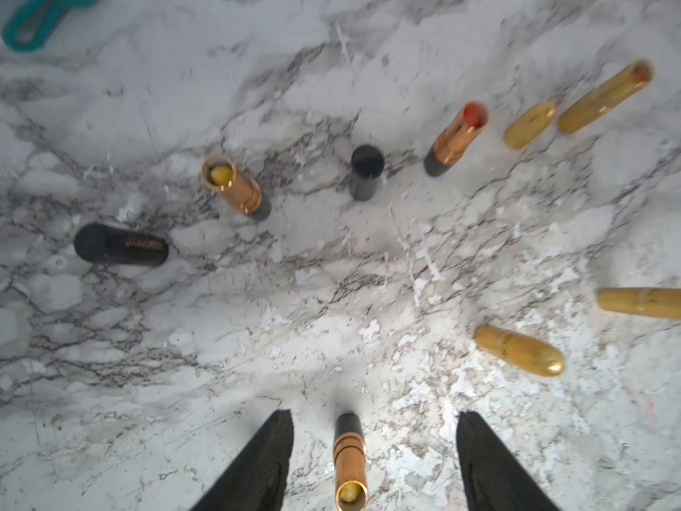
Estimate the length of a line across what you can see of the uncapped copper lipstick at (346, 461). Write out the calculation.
Physical size ≈ 1.8 cm
Edge pixels: (333, 462), (366, 460)
Size in pixels = √((366 - 333)² + (462 - 460)²) = 33 px
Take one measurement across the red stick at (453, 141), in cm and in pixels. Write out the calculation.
Physical size ≈ 5.8 cm
Edge pixels: (427, 174), (483, 105)
Size in pixels = √((483 - 427)² + (174 - 105)²) = 89 px
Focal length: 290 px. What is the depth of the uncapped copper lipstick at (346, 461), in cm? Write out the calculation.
Distance = focal length × physical size / size in pixels = 290 × 1.8 / 33 = 15.8 cm
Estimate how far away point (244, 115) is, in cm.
20.2
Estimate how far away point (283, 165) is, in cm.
20.3
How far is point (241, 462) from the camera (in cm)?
6.7
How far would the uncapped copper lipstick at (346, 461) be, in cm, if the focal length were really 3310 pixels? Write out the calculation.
Distance = focal length × physical size / size in pixels = 3310 × 1.8 / 33 = 180.5 cm
